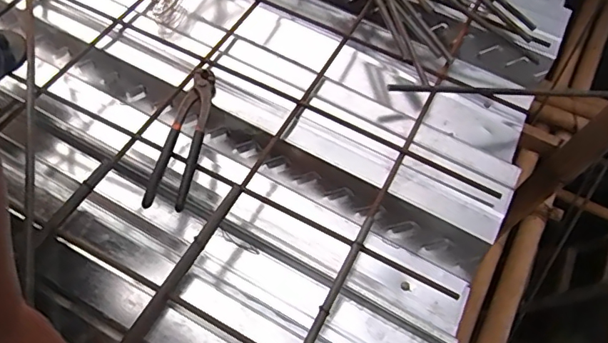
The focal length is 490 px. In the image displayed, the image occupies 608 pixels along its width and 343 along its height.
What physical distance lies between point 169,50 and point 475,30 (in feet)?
1.58

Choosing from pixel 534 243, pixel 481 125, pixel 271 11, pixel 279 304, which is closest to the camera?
pixel 279 304

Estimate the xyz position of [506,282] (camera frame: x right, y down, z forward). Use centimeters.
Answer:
(73.2, 40.2, 177.0)

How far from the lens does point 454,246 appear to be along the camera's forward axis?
60.8 cm

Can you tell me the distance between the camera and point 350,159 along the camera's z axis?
2.183 ft

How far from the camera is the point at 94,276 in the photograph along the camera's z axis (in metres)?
0.53

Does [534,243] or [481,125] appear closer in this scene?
[481,125]

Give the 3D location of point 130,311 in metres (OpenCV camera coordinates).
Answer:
(-0.181, 0.146, 0.510)

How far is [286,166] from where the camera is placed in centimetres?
66.5

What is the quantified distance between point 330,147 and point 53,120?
394mm

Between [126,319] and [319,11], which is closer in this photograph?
[126,319]

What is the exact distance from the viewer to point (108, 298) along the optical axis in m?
0.52

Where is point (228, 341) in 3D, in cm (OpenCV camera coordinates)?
(-7.8, 17.5, 50.3)

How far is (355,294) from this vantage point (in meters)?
0.59

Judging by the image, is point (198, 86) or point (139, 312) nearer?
point (139, 312)

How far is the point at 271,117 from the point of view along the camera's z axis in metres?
0.68

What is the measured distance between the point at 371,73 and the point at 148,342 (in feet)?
1.93

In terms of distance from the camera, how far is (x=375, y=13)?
82.1cm

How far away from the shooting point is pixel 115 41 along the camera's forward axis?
0.79m

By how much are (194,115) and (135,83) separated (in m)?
0.13

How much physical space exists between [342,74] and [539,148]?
68.1cm

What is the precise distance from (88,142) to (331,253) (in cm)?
37.3

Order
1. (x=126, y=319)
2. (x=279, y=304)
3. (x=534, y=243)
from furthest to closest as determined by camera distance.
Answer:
(x=534, y=243) > (x=279, y=304) > (x=126, y=319)
